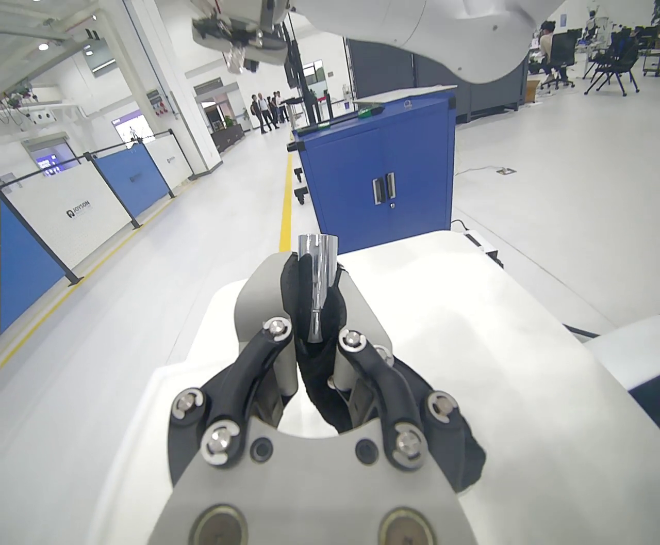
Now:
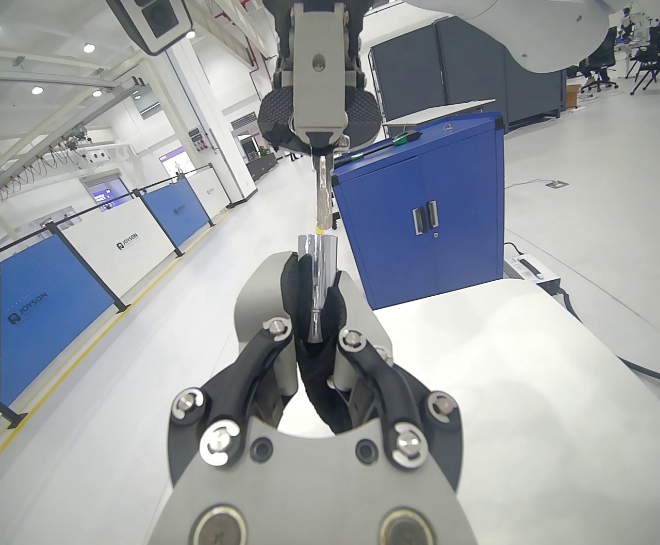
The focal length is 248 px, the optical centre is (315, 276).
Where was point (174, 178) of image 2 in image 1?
[129, 144]
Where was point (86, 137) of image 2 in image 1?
[31, 94]
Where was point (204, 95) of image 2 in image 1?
[165, 54]
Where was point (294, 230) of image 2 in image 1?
[262, 206]
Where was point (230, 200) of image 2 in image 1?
[192, 171]
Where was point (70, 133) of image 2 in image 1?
[14, 90]
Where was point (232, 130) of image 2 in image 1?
[196, 96]
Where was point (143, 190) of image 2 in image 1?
[94, 154]
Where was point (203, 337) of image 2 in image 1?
[166, 307]
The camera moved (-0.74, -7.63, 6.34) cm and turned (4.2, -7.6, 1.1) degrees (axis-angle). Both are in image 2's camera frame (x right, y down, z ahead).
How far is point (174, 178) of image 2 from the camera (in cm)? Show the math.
Same point in image 1: (129, 144)
Lens distortion: too large to triangulate
Depth by eye ≈ 446.2 cm
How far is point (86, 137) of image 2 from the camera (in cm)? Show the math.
Same point in image 1: (31, 94)
Lens distortion: too large to triangulate
Depth by eye ≈ 461.8 cm
